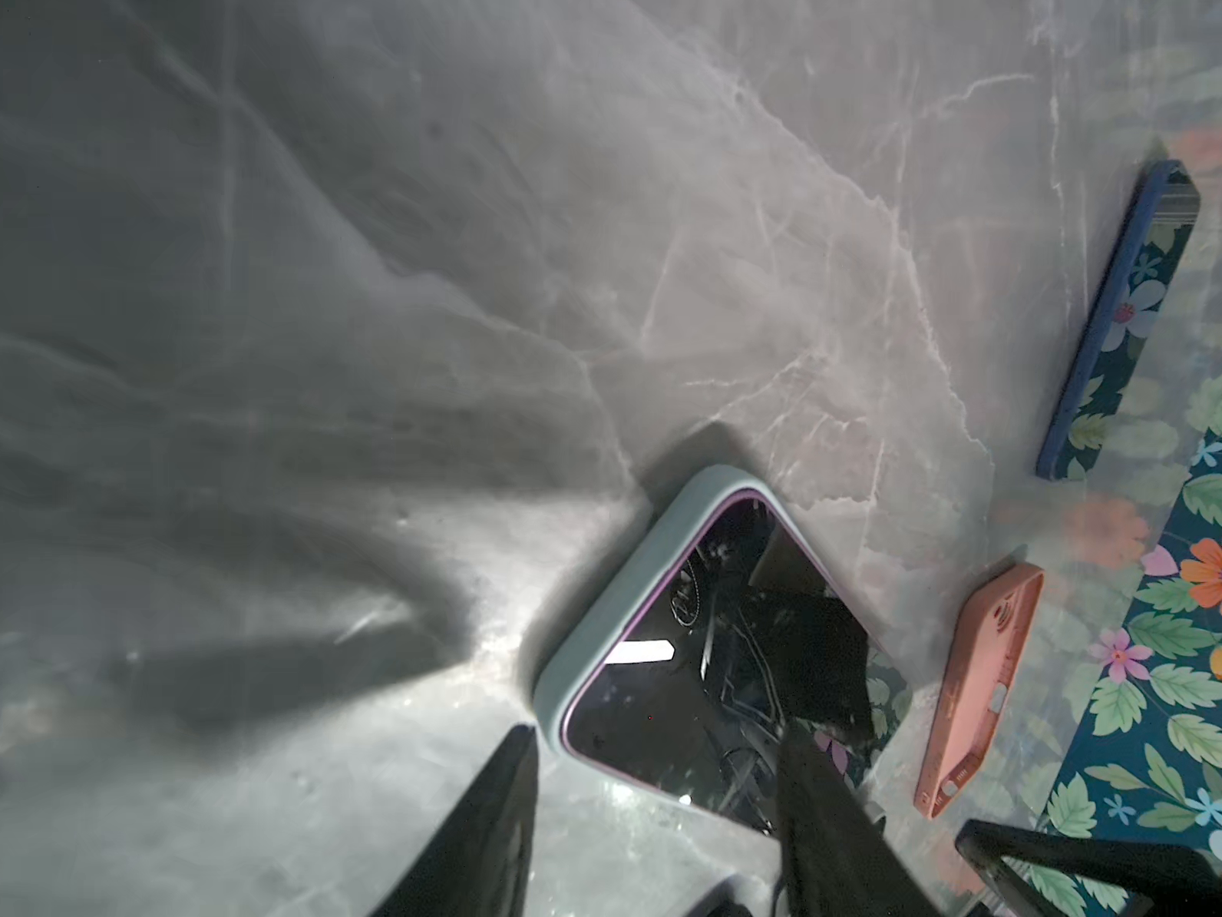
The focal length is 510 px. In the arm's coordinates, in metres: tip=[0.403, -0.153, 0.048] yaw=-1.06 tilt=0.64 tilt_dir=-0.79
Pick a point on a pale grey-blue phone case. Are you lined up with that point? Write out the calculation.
Pale grey-blue phone case: at (592, 626)
Where the gripper would land if it went straight down: (595, 684)
Error right in the picture ≈ 0.002 m
Error up in the picture ≈ 0.009 m
Picture right, in the arm's axes = (cos(yaw), sin(yaw)) = (cos(-1.06), sin(-1.06)) = (0.489, -0.872)
Picture up, in the arm's axes = (-sin(yaw), cos(yaw)) = (0.872, 0.489)
Move = error right * picture right + error up * picture up = 0.002 * (0.489, -0.872) + 0.009 * (0.872, 0.489) = (0.009, 0.003) m
New position = tip + move = (0.403, -0.153) + (0.009, 0.003) = (0.412, -0.150) m
Length of the move = sqrt(0.009^2 + 0.003^2) = 0.009 m
Lined up (within 0.02 m)? 0.009 < 0.02, so yes
